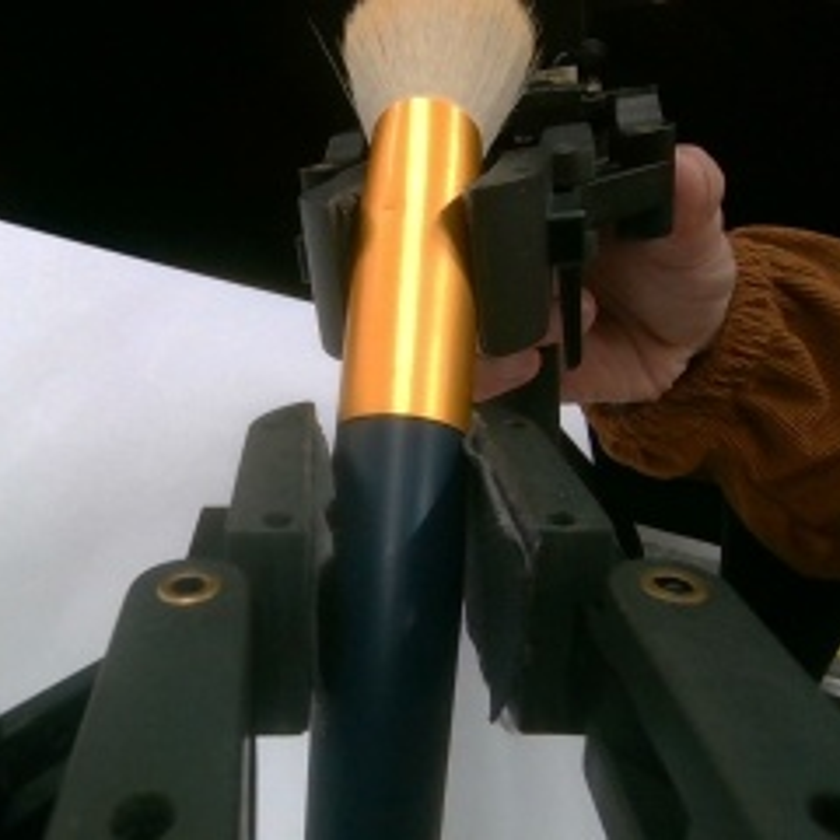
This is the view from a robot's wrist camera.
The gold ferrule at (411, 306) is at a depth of 9 cm.
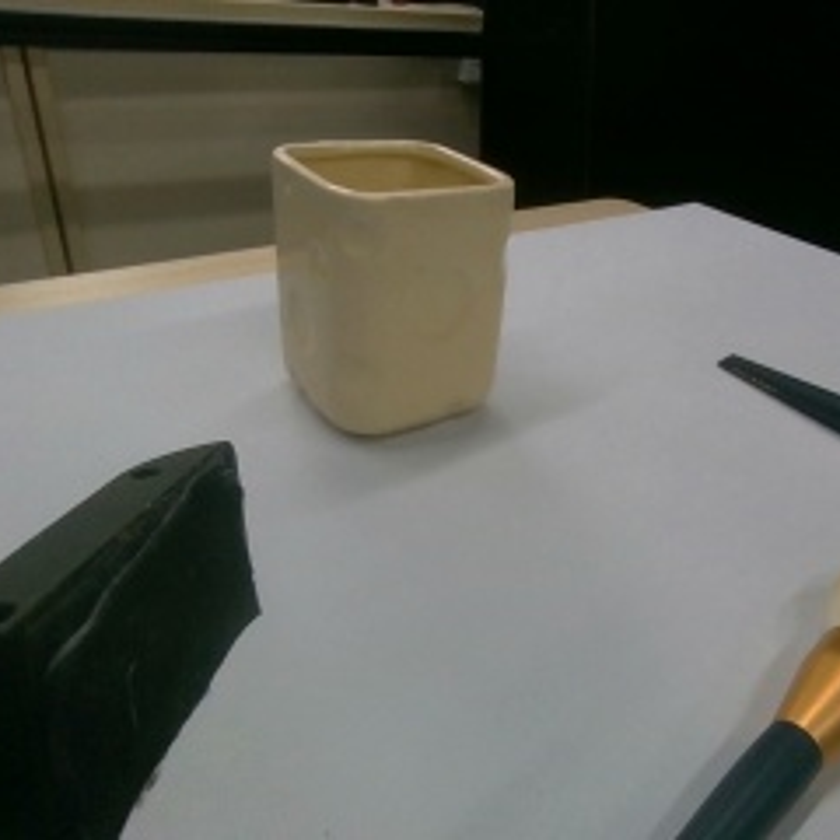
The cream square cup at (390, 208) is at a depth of 28 cm.
